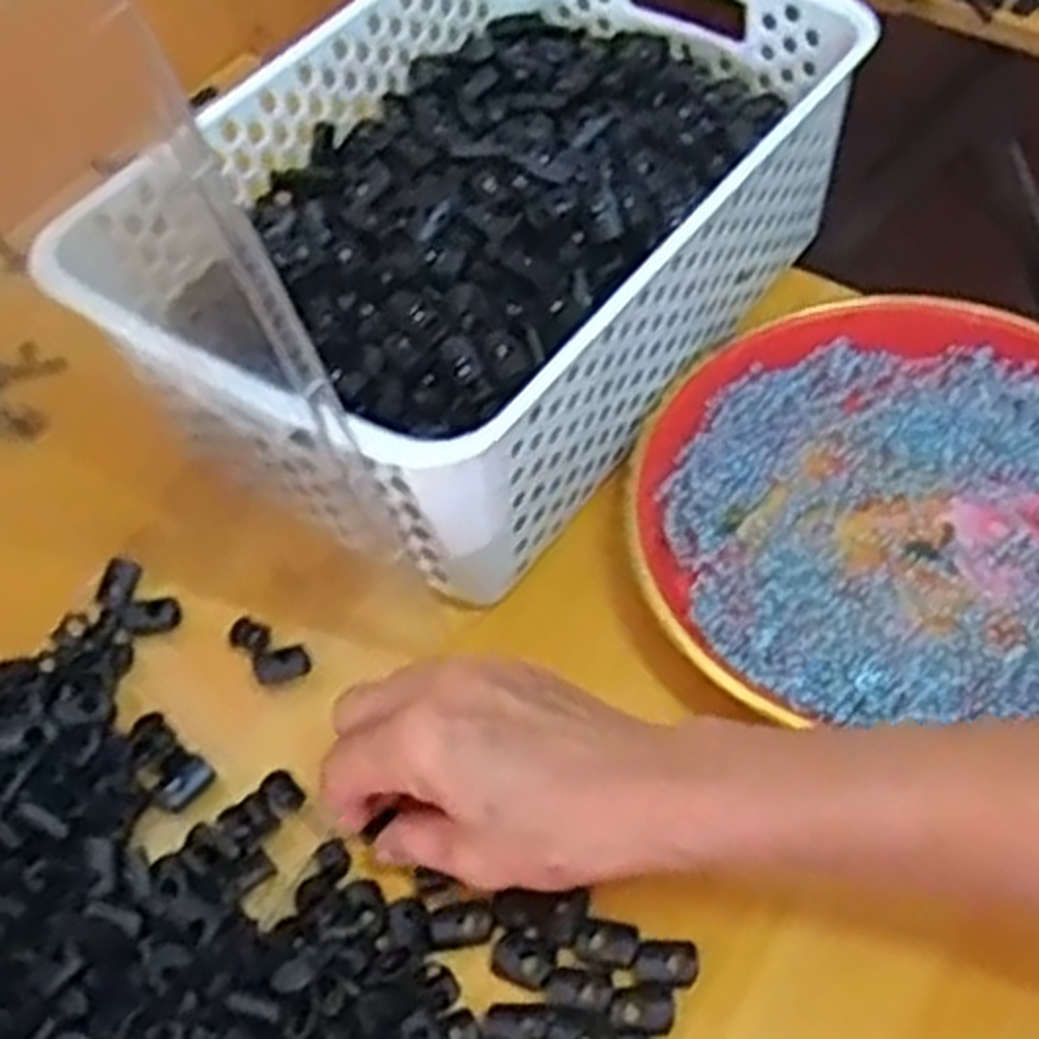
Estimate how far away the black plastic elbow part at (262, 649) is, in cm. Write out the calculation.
Endpoints: (229, 631), (307, 675)
Real span: about 3.4 cm
Span in pixels = sqrt((307 - 229)^2 + (675 - 631)^2) = 90 px
Focal length: about 1360 px
Distance from the camera = focal length * real span / span in pixels = 1360 * 3.4 / 90 = 51.4 cm
